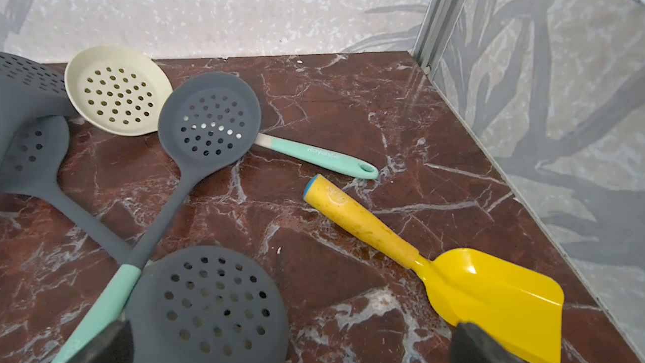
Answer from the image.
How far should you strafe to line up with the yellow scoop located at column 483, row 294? Right: 143 millimeters.
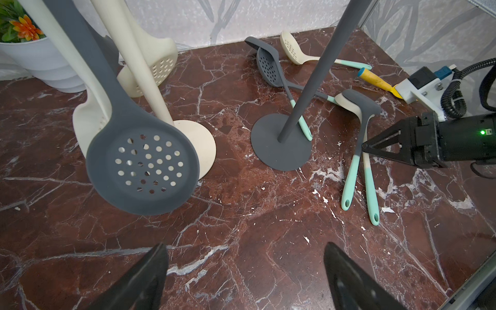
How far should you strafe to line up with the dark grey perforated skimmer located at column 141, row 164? Left: 111 millimeters.
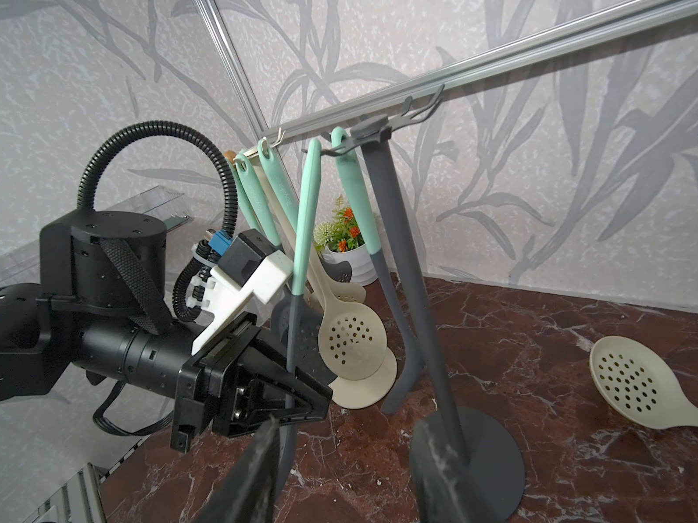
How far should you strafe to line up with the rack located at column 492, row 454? Right: 190 millimeters.
